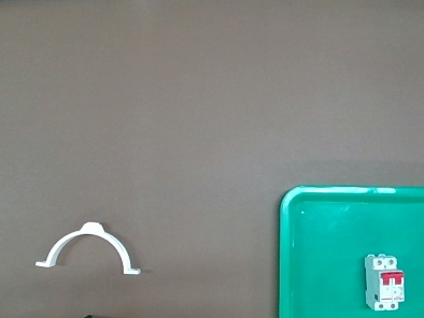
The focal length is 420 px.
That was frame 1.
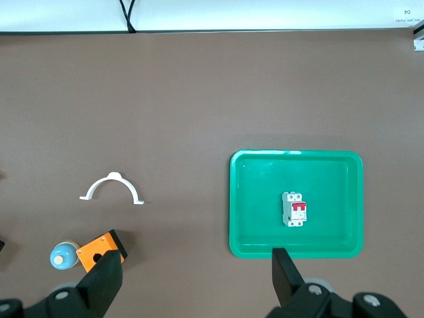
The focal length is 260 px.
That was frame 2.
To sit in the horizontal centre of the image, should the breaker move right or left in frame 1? left
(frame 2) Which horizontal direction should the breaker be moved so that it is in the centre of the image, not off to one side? left
